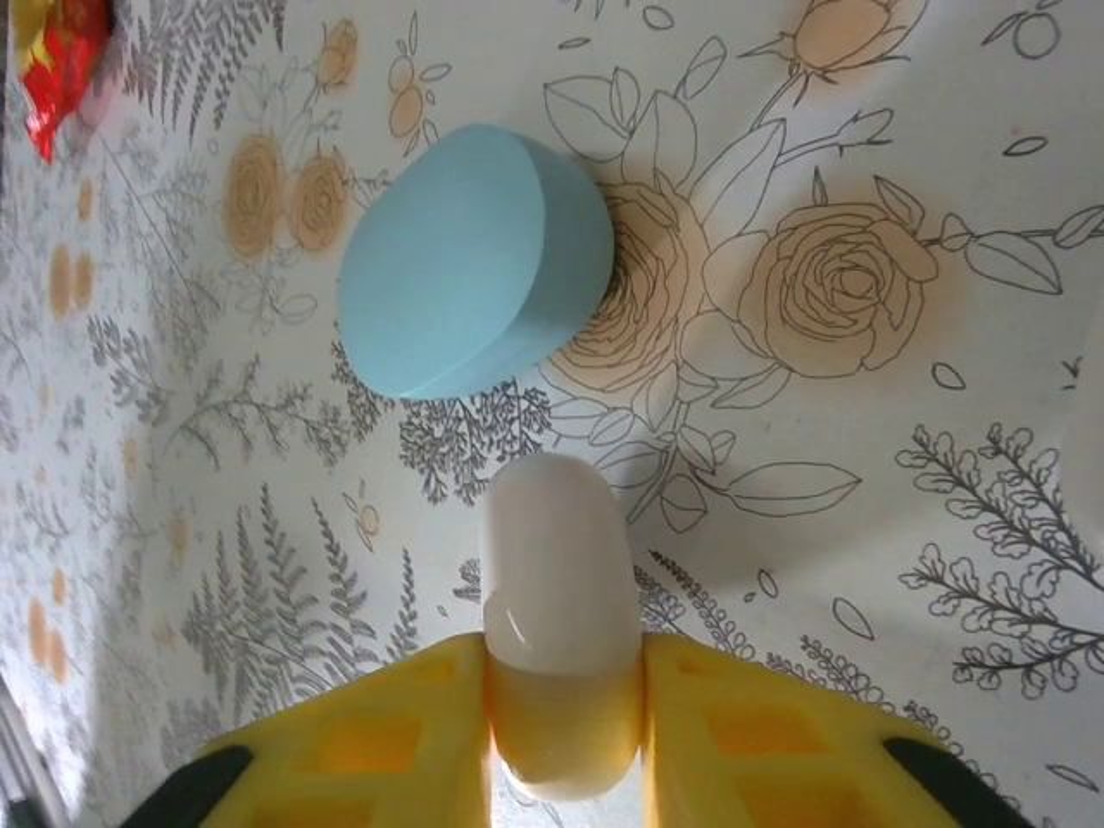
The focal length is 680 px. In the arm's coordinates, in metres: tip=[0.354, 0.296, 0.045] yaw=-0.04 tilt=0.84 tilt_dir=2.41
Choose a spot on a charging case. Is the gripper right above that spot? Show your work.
Charging case: pixel (556, 587)
Where the gripper would land: (565, 670)
Offset right in the image: about 0.006 m
Offset up in the image: about 0.013 m
Image right, in the arm's axes = (cos(yaw), sin(yaw)) = (cos(-0.04), sin(-0.04)) = (0.999, -0.040)
Image up, in the arm's axes = (-sin(yaw), cos(yaw)) = (0.040, 0.999)
Move = offset right * image right + offset up * image up = 0.006 * (0.999, -0.040) + 0.013 * (0.040, 0.999) = (0.007, 0.013) m
Target = tip + move = (0.354, 0.296) + (0.007, 0.013) = (0.361, 0.309) m
Length of the move = sqrt(0.007^2 + 0.013^2) = 0.015 m
Lined up (within 0.02 m)? 0.015 < 0.02, so yes
